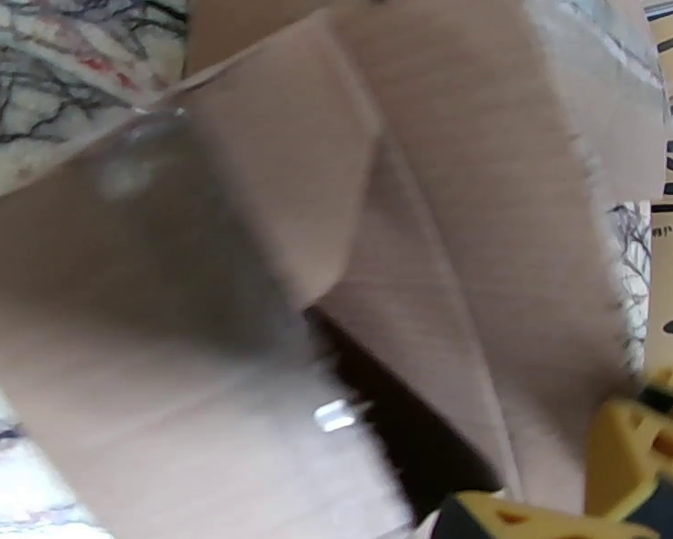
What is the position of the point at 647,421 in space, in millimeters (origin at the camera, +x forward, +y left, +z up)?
(148, -92, -43)

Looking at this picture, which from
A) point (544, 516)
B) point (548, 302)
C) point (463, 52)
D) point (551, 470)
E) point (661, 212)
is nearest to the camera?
point (544, 516)

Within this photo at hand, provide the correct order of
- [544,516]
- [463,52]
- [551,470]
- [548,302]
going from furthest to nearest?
[551,470] > [548,302] > [463,52] > [544,516]

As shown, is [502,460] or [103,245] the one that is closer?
[103,245]

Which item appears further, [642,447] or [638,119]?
[638,119]

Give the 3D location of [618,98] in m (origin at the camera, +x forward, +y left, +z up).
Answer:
(0.263, -0.145, 0.079)

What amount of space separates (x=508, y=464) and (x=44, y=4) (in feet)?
0.987

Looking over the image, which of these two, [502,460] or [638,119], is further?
[638,119]

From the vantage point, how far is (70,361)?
0.123m

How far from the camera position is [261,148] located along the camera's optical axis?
0.515 feet

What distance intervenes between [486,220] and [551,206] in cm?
2.2

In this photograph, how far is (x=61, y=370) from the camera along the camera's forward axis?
0.122m

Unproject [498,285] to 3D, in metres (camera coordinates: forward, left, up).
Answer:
(0.178, -0.050, -0.005)

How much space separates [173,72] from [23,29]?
3.34 inches

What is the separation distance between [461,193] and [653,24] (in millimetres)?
751

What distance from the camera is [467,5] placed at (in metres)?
0.137

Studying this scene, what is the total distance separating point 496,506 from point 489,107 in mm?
99

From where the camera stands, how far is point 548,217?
0.154 meters

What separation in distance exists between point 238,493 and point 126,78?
23.1 centimetres

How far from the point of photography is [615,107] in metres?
0.262

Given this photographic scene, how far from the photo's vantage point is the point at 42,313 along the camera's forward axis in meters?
0.120

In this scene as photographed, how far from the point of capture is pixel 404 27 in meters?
0.151

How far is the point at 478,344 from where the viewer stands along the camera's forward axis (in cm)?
19.6
